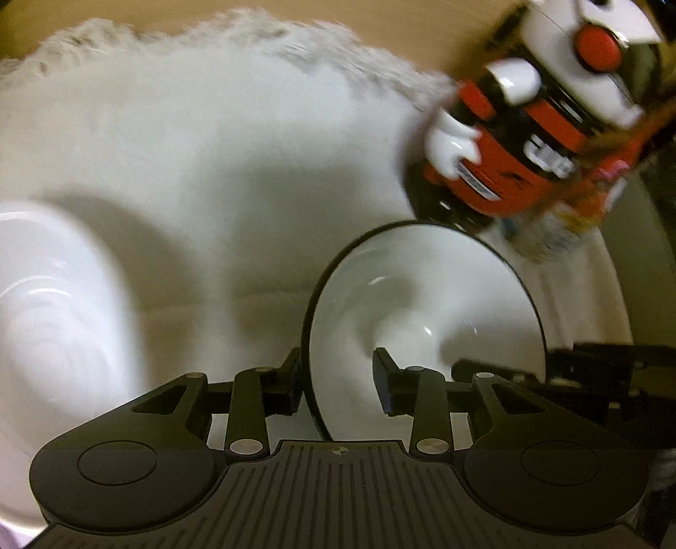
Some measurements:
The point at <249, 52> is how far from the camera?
around 15.9 centimeters

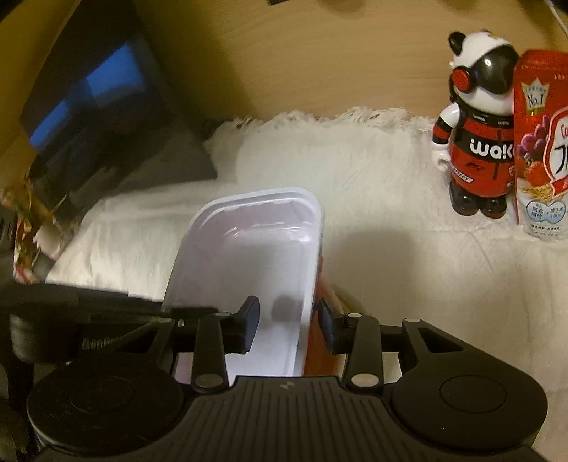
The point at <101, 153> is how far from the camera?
around 45.4 centimeters

